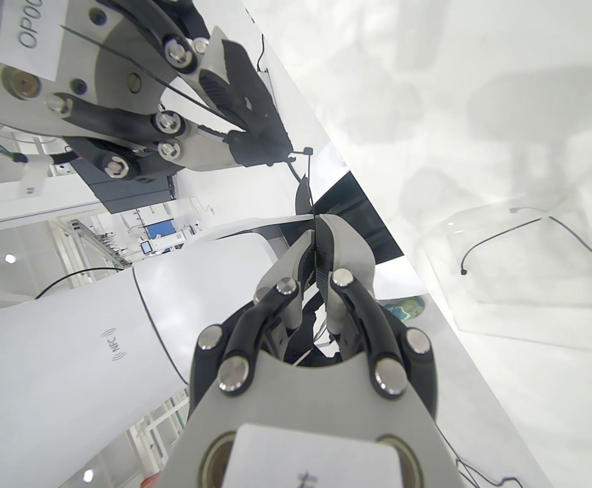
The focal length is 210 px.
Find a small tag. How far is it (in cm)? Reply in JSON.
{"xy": [266, 456], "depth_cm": 4.6}
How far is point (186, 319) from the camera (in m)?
0.298
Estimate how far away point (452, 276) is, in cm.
21.6
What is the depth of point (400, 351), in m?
0.068
